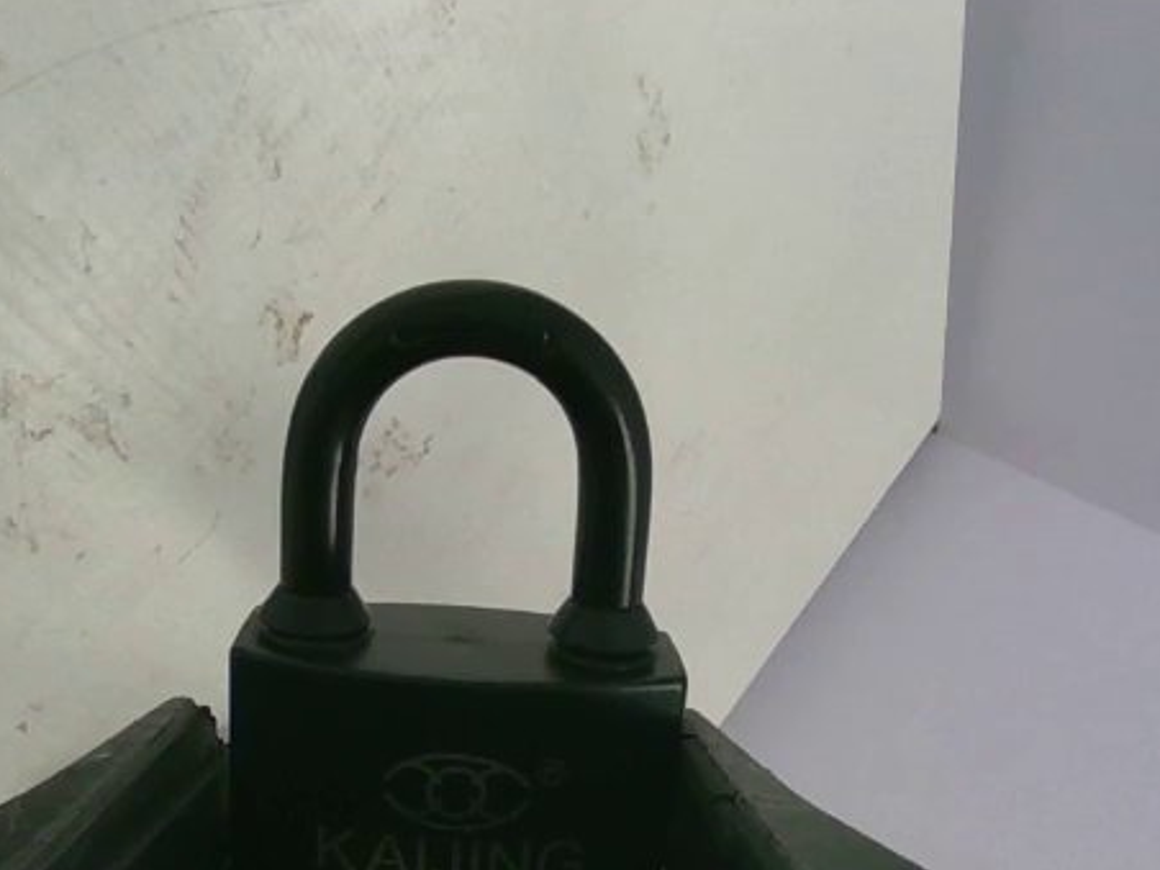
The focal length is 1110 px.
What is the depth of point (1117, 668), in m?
0.799
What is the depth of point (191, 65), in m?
0.237
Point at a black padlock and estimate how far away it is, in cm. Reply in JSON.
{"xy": [455, 732], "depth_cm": 11.9}
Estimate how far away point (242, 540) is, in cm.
32.5
